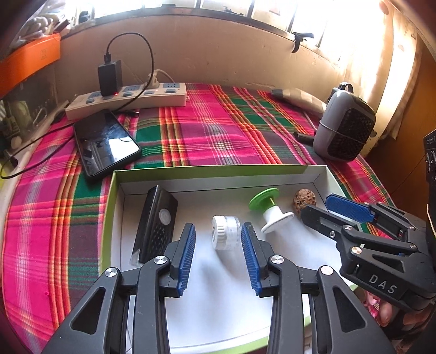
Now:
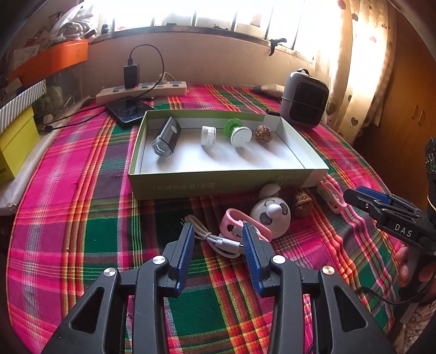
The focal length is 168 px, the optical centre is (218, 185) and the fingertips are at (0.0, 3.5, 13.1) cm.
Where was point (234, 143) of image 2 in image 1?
[265, 231]
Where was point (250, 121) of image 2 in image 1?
[286, 175]
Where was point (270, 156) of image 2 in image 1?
[310, 242]
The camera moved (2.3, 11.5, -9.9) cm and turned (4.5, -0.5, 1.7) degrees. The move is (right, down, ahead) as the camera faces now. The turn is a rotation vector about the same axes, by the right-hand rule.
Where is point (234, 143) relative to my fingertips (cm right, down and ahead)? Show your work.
In image 1: (265, 231)
Lens distortion: small
Without the rotation = (265, 231) rotated by (-4.5, 0.5, -1.7) degrees = (269, 244)
Shift in y = 244 - 143 = 101 px
Pixels from centre = 244 - 185 = 59 px
Depth = (focal length * move down - pixels from centre * move ahead) / shift = (168 * 11.5 - 59 * (-9.9)) / 101 = (1932 - (-584.1)) / 101 = 2516.1 / 101 = 24.9 cm
Right of the camera = (x - centre x) * depth / focal length = (234 - 218) * 24.9 / 168 = 2.4 cm
Down from the camera = (y - centre y) * depth / focal length = (143 - 185) * 24.9 / 168 = -6.2 cm
From the fingertips = (right, down, depth) - fingertips = (2.4, -6.2, 24.9) - (0.0, 3.5, 13.1) = (2.4, -9.7, 11.8) cm
Would closing now pinch that exact spot? no
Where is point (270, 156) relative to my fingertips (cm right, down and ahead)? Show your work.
In image 1: (310, 242)
Lens distortion: too large to triangulate
Estimated depth ≈ 24.8 cm
Right of the camera ≈ 8.1 cm
Down from the camera ≈ -4.4 cm
From the fingertips = (right, down, depth) - fingertips = (8.1, -4.4, 24.8) - (0.0, 3.5, 13.1) = (8.1, -7.9, 11.7) cm
Would closing now pinch that exact spot? no
